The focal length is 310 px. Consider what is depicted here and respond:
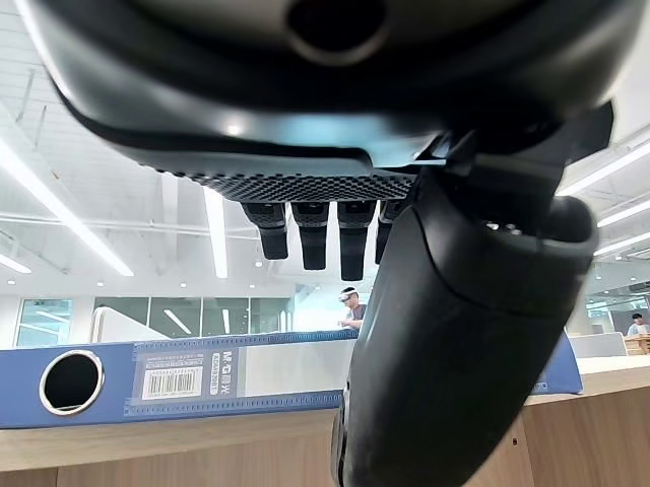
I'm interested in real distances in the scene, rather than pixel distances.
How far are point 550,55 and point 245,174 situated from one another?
61mm

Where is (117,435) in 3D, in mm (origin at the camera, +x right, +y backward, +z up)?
(-103, -142, -83)

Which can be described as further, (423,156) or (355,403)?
(355,403)

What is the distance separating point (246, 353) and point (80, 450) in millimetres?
77

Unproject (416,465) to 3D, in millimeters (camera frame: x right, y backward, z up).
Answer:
(18, -74, -50)

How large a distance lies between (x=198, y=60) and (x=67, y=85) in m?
0.023

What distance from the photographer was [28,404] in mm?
146

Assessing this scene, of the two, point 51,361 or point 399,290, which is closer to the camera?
point 399,290

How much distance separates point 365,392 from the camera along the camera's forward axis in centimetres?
7.8

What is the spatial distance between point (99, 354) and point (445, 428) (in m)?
0.170

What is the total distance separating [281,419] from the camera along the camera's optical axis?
16.2 cm

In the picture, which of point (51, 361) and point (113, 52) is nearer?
point (113, 52)

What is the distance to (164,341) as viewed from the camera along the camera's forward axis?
0.164m

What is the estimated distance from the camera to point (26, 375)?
0.490 feet

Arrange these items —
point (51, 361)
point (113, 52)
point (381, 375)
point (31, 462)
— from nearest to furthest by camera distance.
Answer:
point (113, 52) → point (381, 375) → point (31, 462) → point (51, 361)

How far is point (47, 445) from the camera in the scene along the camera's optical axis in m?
0.131

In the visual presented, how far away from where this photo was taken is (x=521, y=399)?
0.063 m

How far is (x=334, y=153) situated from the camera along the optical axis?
2.47 inches

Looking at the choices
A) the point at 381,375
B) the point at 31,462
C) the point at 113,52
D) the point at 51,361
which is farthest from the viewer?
the point at 51,361

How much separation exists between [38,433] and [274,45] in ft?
0.642

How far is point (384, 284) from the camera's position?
70 mm

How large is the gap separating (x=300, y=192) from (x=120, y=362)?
13.8 cm

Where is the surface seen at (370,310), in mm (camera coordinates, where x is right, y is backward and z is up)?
(8, -78, -14)
